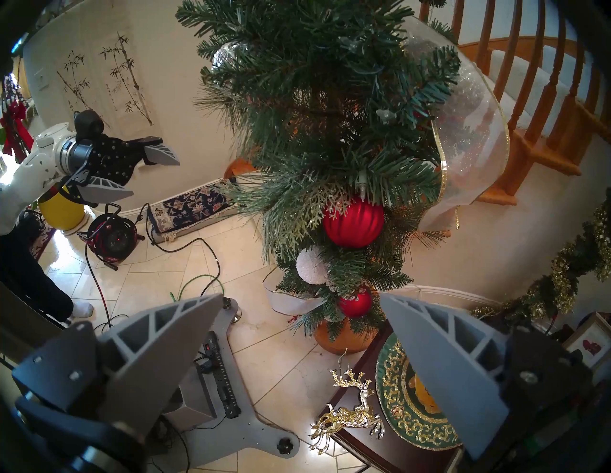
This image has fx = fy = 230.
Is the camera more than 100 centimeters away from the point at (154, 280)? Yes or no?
Yes.
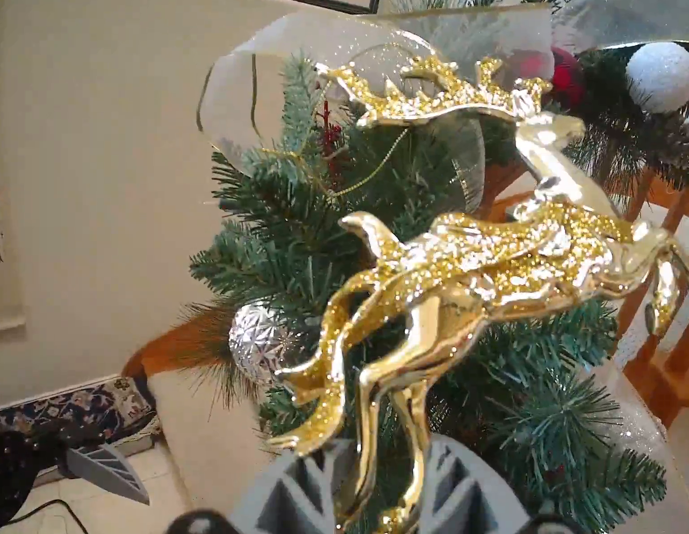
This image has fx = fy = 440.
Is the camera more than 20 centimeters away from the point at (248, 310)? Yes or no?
Yes.
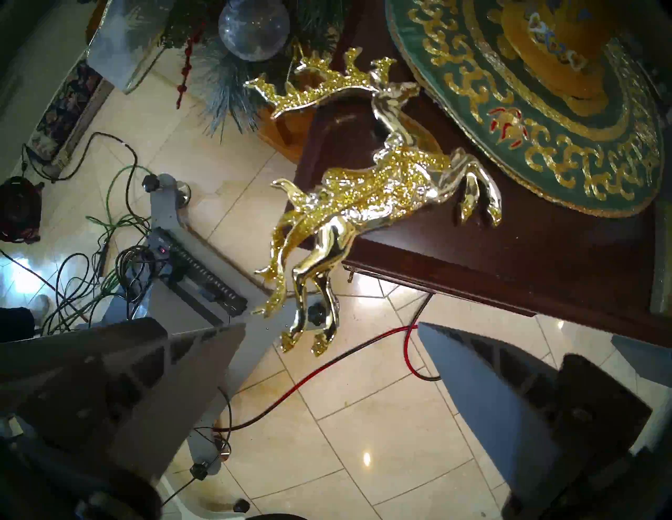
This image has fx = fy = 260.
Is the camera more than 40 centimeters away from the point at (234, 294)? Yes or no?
Yes.
